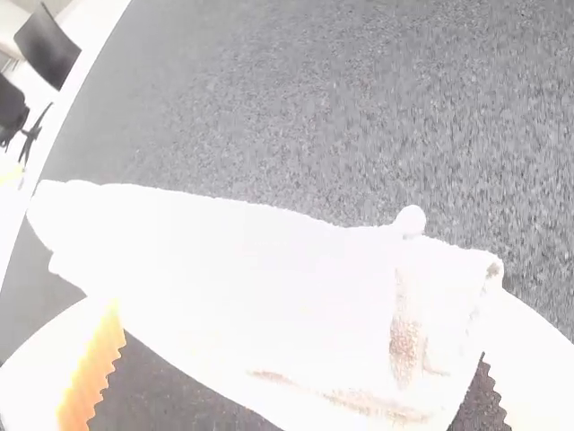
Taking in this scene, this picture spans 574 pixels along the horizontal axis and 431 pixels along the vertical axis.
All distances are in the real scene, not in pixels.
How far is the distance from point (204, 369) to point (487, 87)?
0.217 metres

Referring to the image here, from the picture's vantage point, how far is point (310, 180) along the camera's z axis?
279 mm

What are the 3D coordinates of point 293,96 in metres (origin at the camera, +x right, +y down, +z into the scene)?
(0.000, -0.085, 0.319)

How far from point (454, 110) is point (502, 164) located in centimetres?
4.3

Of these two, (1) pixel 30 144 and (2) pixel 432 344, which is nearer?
(2) pixel 432 344

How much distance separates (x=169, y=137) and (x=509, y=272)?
0.310 meters

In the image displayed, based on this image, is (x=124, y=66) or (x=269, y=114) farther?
(x=124, y=66)

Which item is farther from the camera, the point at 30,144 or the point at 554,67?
the point at 30,144

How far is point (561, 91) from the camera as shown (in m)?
0.194

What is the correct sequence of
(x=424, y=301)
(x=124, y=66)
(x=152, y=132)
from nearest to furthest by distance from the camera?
(x=424, y=301) < (x=152, y=132) < (x=124, y=66)

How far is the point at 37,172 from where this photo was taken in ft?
2.271

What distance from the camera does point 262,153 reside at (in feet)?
1.036

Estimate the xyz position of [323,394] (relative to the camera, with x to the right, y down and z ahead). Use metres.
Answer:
(0.013, 0.075, 0.210)

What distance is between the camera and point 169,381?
29.0 cm

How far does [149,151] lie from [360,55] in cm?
21.9

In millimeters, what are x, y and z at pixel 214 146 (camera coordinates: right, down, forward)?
(-57, -57, 356)

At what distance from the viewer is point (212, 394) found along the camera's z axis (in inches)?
10.35

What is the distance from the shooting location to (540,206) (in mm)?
185

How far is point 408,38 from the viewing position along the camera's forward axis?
0.273 meters

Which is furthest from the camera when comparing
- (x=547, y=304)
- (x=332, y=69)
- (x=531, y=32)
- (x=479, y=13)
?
(x=332, y=69)

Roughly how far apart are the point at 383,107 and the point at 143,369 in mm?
229

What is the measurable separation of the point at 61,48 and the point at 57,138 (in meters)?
0.970

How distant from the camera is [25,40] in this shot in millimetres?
1406
